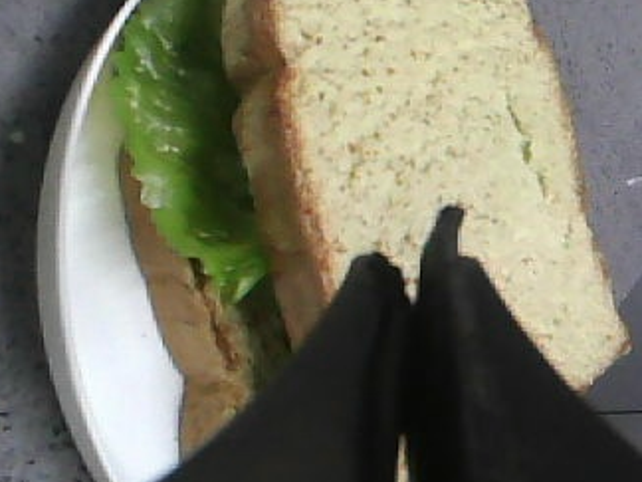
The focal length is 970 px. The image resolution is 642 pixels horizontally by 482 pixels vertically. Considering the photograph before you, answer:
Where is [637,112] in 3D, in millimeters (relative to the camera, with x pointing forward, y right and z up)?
(514, 172, 69)

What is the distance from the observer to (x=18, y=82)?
0.732ft

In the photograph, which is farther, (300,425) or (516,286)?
(516,286)

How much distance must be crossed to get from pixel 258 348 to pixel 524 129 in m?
0.09

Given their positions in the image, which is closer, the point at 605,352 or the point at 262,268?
the point at 262,268

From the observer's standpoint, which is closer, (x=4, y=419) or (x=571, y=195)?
(x=4, y=419)

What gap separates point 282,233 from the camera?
0.21m

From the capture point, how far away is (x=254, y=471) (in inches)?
2.97

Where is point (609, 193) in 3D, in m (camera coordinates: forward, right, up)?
(0.469, 0.142, 0.022)

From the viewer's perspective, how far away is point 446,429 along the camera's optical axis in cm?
9.4

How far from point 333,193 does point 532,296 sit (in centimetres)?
7.7

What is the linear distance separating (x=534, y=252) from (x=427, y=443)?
16.6cm

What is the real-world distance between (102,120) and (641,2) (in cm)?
40.6

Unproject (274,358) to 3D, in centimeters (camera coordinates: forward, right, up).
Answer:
(24.0, -1.1, -2.7)

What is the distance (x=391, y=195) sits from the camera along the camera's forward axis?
0.733 ft

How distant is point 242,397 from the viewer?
235mm

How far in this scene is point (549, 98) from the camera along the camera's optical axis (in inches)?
10.74

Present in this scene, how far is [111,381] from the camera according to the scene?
229mm

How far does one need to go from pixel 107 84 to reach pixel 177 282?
0.157ft

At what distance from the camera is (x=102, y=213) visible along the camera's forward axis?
0.23 metres

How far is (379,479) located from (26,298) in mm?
150

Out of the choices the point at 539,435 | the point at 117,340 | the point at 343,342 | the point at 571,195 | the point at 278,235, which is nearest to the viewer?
the point at 539,435

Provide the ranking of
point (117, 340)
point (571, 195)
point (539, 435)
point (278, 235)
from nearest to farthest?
point (539, 435) → point (278, 235) → point (117, 340) → point (571, 195)
